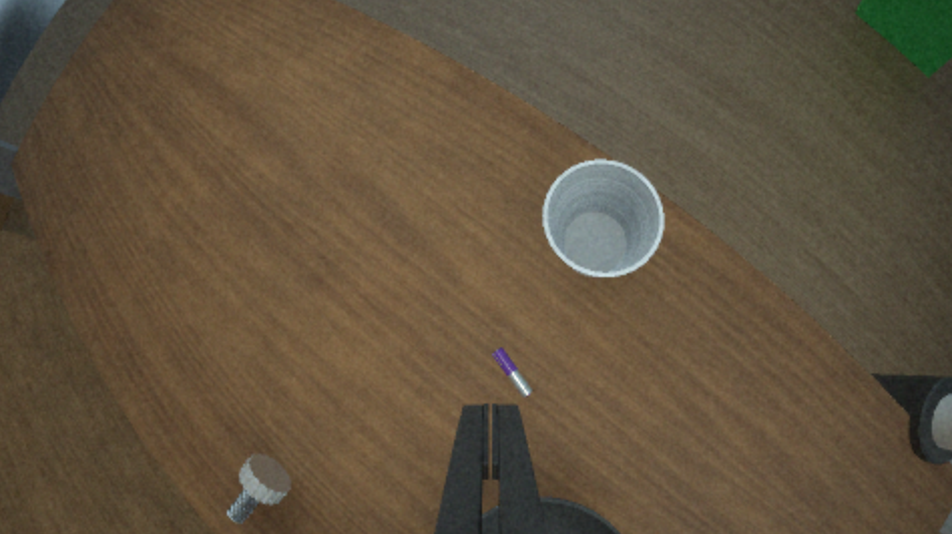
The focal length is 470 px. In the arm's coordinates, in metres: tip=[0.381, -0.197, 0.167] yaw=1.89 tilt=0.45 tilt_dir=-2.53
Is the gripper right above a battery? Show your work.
Battery: pixel (513, 372)
Spot straight below the gripper: (529, 375)
Error right in the image ≈ -0.011 m
Error up in the image ≈ 0.004 m
Image right, in the arm's axes = (cos(yaw), sin(yaw)) = (cos(1.89), sin(1.89)) = (-0.314, 0.949)
Image up, in the arm's axes = (-sin(yaw), cos(yaw)) = (-0.949, -0.314)
Move = error right * image right + error up * image up = -0.011 * (-0.314, 0.949) + 0.004 * (-0.949, -0.314) = (0.000, -0.012) m
Target = tip + move = (0.381, -0.197) + (0.000, -0.012) = (0.381, -0.209) m
Length of the move = sqrt(0.000^2 + (-0.012)^2) = 0.012 m
Lined up (within 0.02 m)? 0.012 < 0.02, so yes
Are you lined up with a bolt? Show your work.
Bolt: pixel (262, 484)
Spot straight below the gripper: (529, 375)
Error right in the image ≈ -0.229 m
Error up in the image ≈ -0.102 m
Image right, in the arm's axes = (cos(yaw), sin(yaw)) = (cos(1.89), sin(1.89)) = (-0.314, 0.949)
Image up, in the arm's axes = (-sin(yaw), cos(yaw)) = (-0.949, -0.314)
Move = error right * image right + error up * image up = -0.229 * (-0.314, 0.949) + (-0.102) * (-0.949, -0.314) = (0.169, -0.185) m
Target = tip + move = (0.381, -0.197) + (0.169, -0.185) = (0.550, -0.382) m
Length of the move = sqrt(0.169^2 + (-0.185)^2) = 0.251 m
Lined up (within 0.02 m)? 0.251 >= 0.02, so no
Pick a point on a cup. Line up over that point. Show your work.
Cup: pixel (603, 217)
Spot straight below the gripper: (529, 375)
Error right in the image ≈ 0.065 m
Error up in the image ≈ 0.131 m
Image right, in the arm's axes = (cos(yaw), sin(yaw)) = (cos(1.89), sin(1.89)) = (-0.314, 0.949)
Image up, in the arm's axes = (-sin(yaw), cos(yaw)) = (-0.949, -0.314)
Move = error right * image right + error up * image up = 0.065 * (-0.314, 0.949) + 0.131 * (-0.949, -0.314) = (-0.145, 0.021) m
Target = tip + move = (0.381, -0.197) + (-0.145, 0.021) = (0.236, -0.176) m
Length of the move = sqrt((-0.145)^2 + 0.021^2) = 0.147 m
Lined up to begin with (within 0.02 m)? 0.147 >= 0.02, so no
